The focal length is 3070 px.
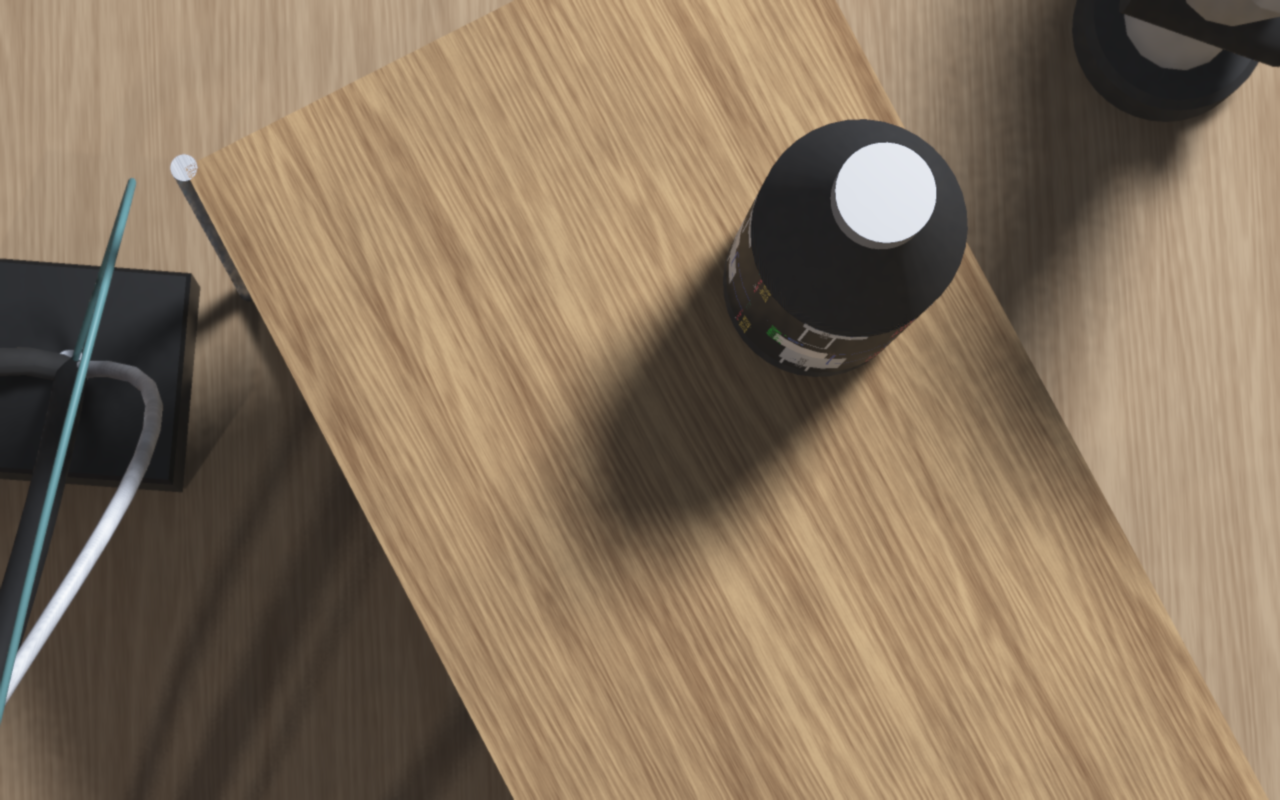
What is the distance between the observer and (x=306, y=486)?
54.87 inches

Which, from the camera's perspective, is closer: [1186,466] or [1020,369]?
[1020,369]

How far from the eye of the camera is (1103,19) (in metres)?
1.400

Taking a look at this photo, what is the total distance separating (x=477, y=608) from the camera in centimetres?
108.1

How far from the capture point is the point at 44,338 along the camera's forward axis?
1347 millimetres

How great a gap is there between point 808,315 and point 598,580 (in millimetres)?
163

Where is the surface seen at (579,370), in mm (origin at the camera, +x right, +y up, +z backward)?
(-21, 10, -1092)

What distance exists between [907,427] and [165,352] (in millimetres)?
396

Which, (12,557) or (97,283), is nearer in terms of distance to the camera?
(12,557)

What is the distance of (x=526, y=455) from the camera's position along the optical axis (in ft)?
3.568

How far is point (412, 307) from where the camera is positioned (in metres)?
1.091

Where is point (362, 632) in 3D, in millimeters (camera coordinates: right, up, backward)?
(-125, -105, -1388)

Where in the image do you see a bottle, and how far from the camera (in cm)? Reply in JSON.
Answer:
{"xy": [844, 247], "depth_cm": 93.5}

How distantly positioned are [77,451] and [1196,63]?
0.529m

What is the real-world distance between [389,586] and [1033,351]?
315mm

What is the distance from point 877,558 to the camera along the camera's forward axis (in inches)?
42.92

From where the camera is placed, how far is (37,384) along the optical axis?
1344 millimetres

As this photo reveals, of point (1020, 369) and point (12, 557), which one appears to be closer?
point (1020, 369)
